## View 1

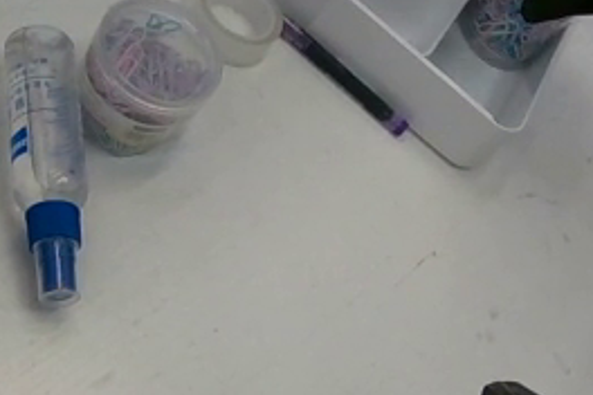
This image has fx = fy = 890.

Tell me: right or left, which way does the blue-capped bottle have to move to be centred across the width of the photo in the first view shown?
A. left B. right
B. right
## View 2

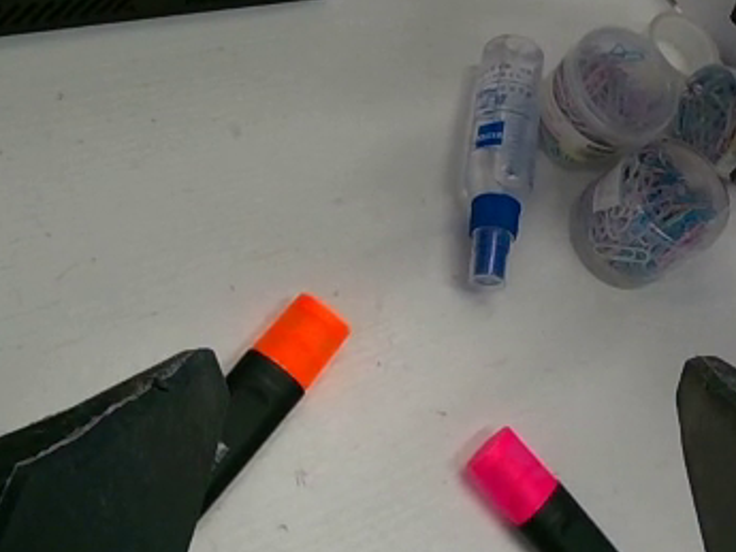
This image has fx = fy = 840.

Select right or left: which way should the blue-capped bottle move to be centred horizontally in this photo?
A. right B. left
B. left
